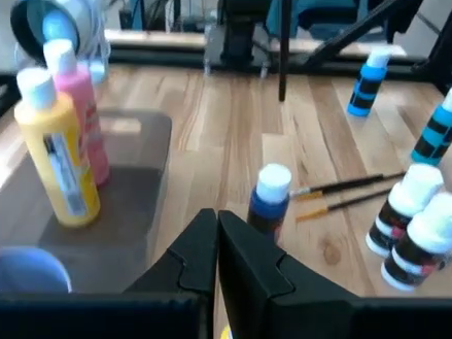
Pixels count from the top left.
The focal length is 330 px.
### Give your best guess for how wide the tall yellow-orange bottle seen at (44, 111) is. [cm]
Approximately 4.6cm

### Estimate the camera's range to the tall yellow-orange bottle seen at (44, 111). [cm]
Approximately 27.4cm

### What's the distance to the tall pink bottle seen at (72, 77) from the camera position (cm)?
Approximately 32.1cm

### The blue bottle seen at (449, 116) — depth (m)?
Approximately 0.394m

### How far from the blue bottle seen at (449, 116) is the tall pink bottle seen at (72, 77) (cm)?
Approximately 43.2cm

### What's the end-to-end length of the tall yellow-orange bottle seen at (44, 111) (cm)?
Approximately 16.4cm

